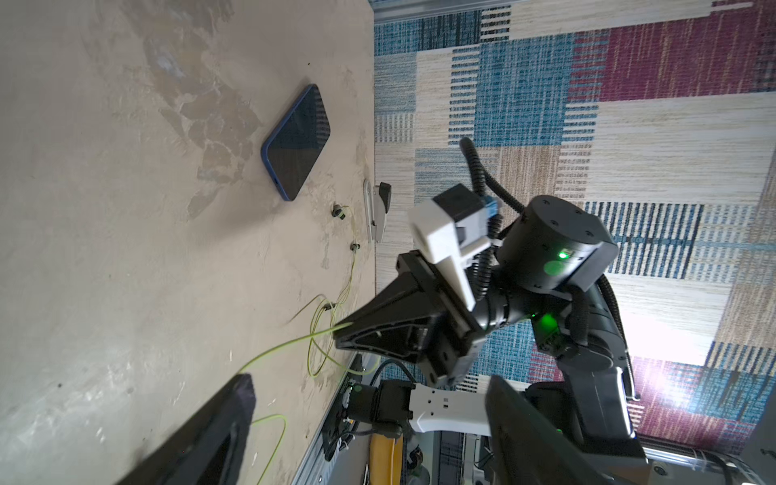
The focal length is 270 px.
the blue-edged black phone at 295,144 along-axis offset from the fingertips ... 10.2 in
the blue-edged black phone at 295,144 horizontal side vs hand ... Left
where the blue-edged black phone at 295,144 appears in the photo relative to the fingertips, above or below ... Above
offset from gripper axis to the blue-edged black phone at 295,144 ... 3.6 in left and 1.4 in up
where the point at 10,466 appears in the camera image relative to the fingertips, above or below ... Below
